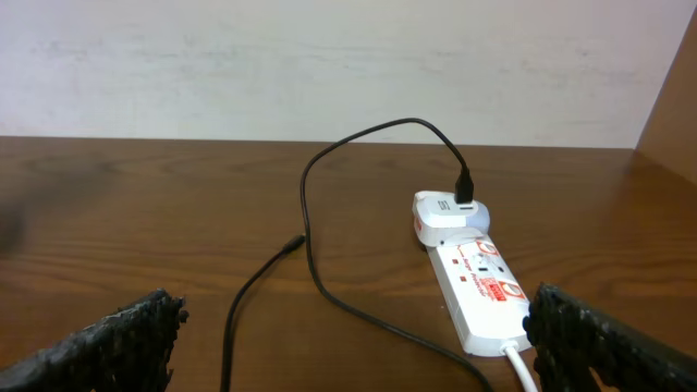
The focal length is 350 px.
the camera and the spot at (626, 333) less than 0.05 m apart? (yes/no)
no
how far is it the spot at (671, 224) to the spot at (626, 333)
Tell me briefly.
Straight line: 0.503 m.
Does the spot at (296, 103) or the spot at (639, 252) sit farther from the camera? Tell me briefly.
The spot at (296, 103) is the farther one.
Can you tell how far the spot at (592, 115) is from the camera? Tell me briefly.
Somewhere near 0.605 m.
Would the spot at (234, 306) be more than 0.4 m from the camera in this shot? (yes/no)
no
